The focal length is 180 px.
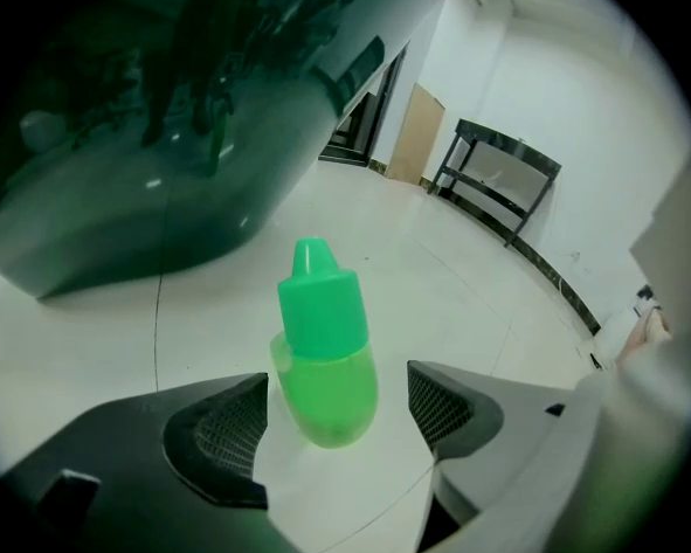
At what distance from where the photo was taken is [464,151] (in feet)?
4.841

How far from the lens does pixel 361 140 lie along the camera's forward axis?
5.178 feet

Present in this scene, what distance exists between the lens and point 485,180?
1411mm

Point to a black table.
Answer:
[506, 173]

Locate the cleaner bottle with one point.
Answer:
(325,350)

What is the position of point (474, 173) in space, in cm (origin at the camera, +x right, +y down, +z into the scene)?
(136.2, -108.5, 149.0)

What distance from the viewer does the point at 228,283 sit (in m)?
0.268

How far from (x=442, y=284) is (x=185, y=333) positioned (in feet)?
1.861

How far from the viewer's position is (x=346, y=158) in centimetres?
160.0

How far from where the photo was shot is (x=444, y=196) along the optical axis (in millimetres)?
1854

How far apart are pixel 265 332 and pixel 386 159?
184.6 centimetres

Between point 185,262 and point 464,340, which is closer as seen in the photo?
point 185,262

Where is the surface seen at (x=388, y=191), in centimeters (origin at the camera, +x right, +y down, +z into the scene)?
(30.1, -58.8, 113.8)

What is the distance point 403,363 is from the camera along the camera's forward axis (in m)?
0.257

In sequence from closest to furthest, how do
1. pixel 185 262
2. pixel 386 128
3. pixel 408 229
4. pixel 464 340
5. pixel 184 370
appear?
pixel 184 370 < pixel 185 262 < pixel 464 340 < pixel 408 229 < pixel 386 128

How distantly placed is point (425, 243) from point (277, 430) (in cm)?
67.8

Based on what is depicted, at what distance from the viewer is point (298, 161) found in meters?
0.270

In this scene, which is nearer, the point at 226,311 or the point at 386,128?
the point at 226,311

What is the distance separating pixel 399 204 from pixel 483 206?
1361mm
